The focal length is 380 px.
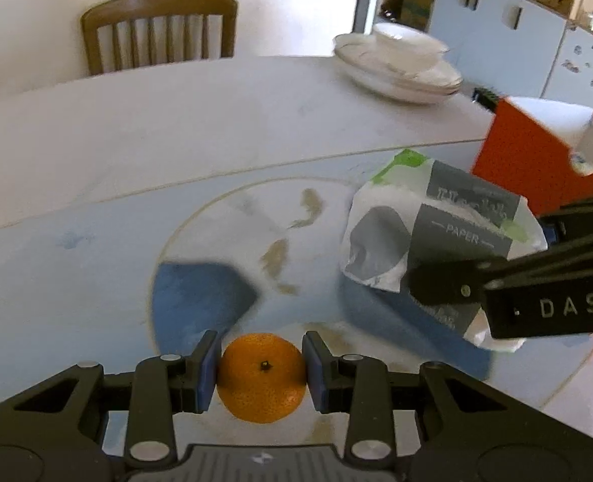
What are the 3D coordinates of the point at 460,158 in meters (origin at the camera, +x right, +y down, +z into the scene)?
(0.186, -0.092, 0.390)

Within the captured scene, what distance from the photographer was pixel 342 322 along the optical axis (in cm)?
22.3

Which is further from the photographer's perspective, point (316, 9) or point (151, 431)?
point (316, 9)

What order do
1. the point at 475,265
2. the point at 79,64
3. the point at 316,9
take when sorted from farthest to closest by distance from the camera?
the point at 316,9 > the point at 79,64 > the point at 475,265

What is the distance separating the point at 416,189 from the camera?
0.168 metres

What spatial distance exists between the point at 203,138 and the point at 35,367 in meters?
0.254

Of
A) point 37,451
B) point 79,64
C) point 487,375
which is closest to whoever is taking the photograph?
point 37,451

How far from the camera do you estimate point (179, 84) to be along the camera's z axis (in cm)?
42.6

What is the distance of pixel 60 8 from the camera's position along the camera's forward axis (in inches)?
28.62

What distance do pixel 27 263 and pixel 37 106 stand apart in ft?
0.909

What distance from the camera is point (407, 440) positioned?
0.561 ft

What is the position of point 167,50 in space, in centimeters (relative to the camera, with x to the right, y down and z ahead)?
(-36.7, -56.6, 95.7)

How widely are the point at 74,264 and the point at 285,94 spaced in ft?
1.050

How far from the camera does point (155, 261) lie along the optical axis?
235 mm

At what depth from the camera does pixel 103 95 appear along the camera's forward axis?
0.393m

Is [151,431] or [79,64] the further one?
[79,64]

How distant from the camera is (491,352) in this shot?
0.721 feet

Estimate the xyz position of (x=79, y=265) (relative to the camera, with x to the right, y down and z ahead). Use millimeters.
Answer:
(-145, 16, 223)

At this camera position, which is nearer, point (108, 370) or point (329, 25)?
point (108, 370)

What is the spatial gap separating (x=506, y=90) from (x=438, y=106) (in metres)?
1.800

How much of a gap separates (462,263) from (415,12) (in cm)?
273.9

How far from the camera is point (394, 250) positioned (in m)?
0.167

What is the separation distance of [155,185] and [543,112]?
384 mm
